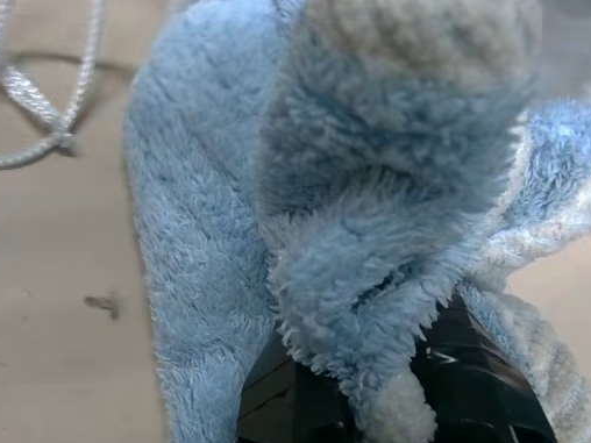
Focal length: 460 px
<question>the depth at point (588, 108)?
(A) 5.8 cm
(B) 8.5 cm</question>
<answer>B</answer>
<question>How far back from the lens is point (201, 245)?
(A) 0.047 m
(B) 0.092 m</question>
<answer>B</answer>
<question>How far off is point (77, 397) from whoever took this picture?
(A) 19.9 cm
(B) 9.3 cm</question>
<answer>B</answer>
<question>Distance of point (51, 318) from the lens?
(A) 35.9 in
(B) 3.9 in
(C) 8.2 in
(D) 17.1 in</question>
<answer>B</answer>
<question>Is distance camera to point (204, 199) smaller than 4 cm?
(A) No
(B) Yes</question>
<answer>A</answer>
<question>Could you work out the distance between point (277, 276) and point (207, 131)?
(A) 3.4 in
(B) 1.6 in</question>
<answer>B</answer>
